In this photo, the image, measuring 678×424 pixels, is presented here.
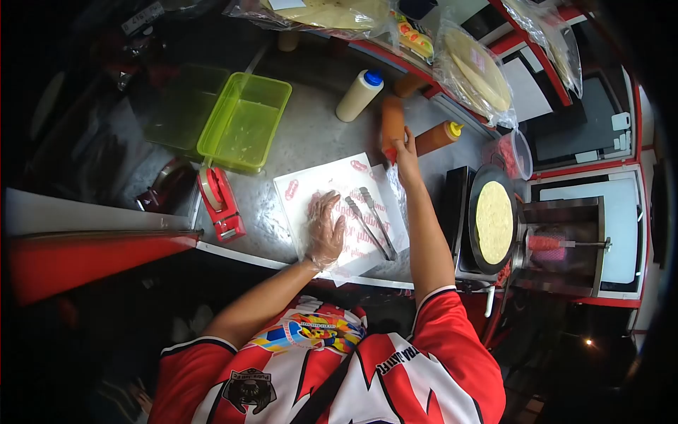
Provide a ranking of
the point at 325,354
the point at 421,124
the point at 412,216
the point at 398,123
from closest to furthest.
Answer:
the point at 325,354, the point at 412,216, the point at 398,123, the point at 421,124

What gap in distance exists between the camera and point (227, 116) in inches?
17.44

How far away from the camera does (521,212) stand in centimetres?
79.8

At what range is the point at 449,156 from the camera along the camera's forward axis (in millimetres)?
696

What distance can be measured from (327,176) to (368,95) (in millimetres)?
222

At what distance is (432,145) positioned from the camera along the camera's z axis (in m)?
0.530

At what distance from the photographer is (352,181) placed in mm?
550

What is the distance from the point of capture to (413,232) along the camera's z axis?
18.11 inches

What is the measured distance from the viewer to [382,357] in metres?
0.249

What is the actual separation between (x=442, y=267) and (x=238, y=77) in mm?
611

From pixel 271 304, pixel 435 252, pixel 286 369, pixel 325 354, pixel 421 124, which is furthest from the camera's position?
pixel 421 124

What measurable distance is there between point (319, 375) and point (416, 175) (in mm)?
427

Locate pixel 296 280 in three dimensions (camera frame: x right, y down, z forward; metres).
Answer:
(-0.084, 0.137, 0.430)

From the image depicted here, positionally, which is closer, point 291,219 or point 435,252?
point 435,252

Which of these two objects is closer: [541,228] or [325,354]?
[325,354]

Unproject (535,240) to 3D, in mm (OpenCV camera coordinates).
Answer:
(856, 112, 633)

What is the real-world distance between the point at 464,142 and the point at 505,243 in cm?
43.7

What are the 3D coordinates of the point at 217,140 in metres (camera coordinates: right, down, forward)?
(-0.282, -0.175, 0.437)

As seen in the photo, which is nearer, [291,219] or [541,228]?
[291,219]

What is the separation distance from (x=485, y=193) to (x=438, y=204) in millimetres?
167

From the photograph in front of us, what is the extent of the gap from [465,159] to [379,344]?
75.5cm

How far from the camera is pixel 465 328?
27.4cm

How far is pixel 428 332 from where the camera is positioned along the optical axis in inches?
11.56
